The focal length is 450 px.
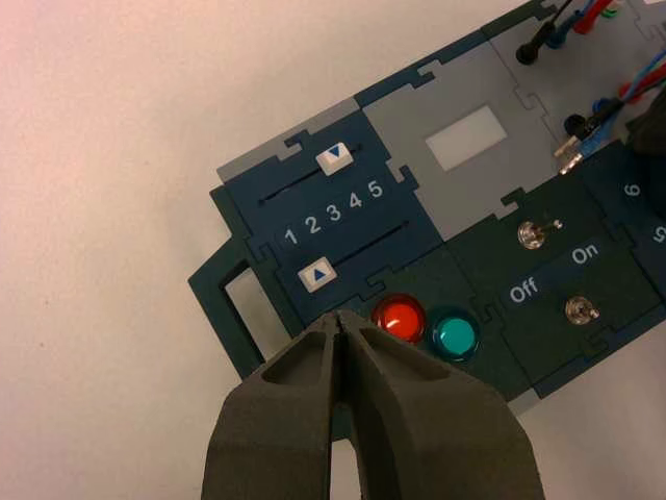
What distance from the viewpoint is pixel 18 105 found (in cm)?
33.3

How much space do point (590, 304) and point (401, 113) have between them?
0.167 m

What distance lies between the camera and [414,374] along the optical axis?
0.093 metres

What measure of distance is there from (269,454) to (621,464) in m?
0.398

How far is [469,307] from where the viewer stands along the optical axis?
27.9cm

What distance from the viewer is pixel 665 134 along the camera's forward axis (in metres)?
0.254

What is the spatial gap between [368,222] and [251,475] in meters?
0.221

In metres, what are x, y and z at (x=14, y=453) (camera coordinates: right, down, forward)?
(-0.225, 0.144, 0.302)

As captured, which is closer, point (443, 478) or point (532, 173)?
point (443, 478)

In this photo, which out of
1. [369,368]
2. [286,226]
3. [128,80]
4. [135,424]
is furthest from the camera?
[128,80]

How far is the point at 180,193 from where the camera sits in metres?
0.338

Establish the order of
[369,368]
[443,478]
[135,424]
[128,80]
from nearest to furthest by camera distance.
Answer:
[443,478] < [369,368] < [135,424] < [128,80]

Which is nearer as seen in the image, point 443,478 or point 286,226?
point 443,478

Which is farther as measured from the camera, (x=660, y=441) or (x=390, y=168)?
(x=660, y=441)

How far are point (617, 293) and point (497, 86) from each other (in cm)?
15.1

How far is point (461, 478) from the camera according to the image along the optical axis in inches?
2.77

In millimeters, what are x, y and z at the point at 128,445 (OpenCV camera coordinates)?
(-146, 139, 311)

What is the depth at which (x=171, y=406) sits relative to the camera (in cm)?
31.7

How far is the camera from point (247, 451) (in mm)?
70

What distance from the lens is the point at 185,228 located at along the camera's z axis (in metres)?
0.335

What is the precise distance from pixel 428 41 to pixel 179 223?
24.5cm

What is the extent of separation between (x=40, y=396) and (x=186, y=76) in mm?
263

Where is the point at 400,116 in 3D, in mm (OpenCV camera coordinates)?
(43, -86, 293)
